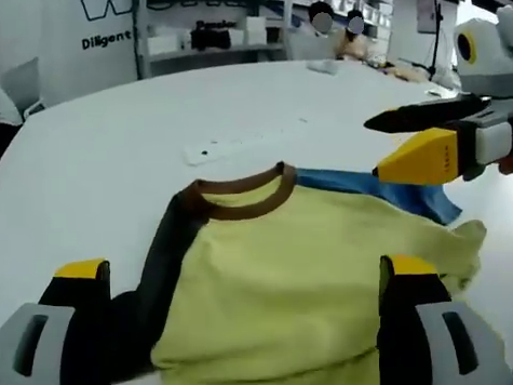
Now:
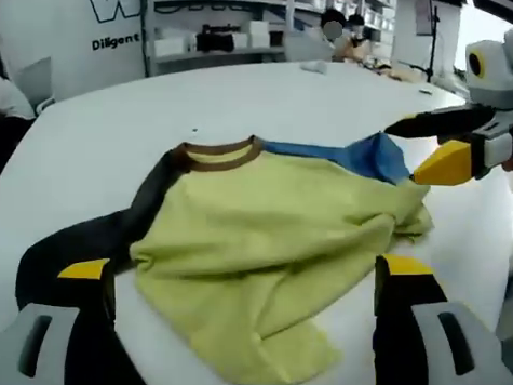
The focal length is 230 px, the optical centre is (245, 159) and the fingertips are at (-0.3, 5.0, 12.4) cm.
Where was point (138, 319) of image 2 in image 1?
out of view
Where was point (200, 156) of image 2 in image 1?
[219, 197]
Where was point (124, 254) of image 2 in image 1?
[144, 359]
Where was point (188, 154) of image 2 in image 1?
[204, 196]
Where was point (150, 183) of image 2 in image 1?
[160, 243]
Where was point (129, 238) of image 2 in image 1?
[148, 341]
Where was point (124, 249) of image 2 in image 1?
[144, 354]
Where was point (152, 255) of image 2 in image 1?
[179, 361]
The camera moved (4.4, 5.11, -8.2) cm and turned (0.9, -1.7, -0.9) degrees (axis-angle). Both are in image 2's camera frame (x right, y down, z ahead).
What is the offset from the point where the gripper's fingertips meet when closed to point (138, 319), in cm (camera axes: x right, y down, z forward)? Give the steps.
Same point in image 1: out of view, so can't triangulate
Depth ≈ 14.6 cm
Right of the camera ≈ -9.3 cm
Down from the camera ≈ 13.8 cm
Offset = (right, down, depth) - fingertips = (-9.3, 13.8, 14.6) - (-0.3, 5.0, 12.4) = (-9.0, 8.8, 2.2) cm
Would the fingertips close on that exact spot? no
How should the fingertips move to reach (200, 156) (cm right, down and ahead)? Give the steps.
Same point in image 1: (219, 197)
Lens distortion: small
Corrected for the turn = (219, 197) rotated by (-0.9, 1.7, 0.9) degrees = (225, 200)
Shift in y = 200 - 156 = 44 px
Pixels from centre = 200 - 159 = 41 px
Depth = (focal length × move down - pixels from centre × move ahead) / shift = (230 × 5.11 - 41 × (-8.2)) / 44 = (1175.3 - (-336.2)) / 44 = 1511.5 / 44 = 34.4 cm
Right of the camera ≈ -6.9 cm
Down from the camera ≈ -0.4 cm
Offset = (right, down, depth) - fingertips = (-6.9, -0.4, 34.4) - (-0.3, 5.0, 12.4) = (-6.6, -5.4, 22.0) cm
Would the fingertips close on that exact spot? no
